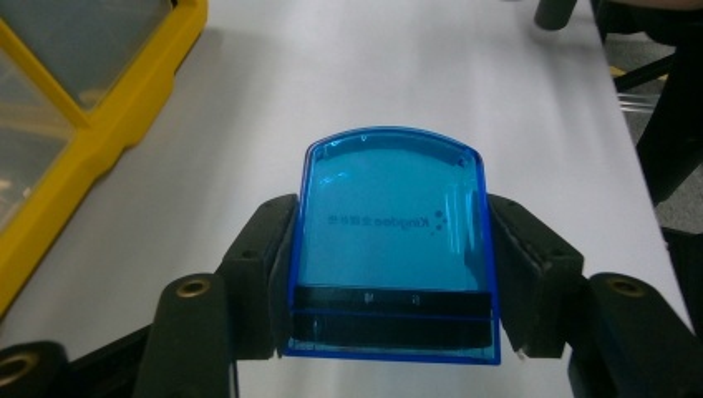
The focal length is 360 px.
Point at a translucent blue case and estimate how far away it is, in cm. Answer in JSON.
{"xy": [393, 296], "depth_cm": 7.6}
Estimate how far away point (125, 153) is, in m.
0.218
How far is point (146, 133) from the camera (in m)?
0.227
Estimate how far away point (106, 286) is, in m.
0.176
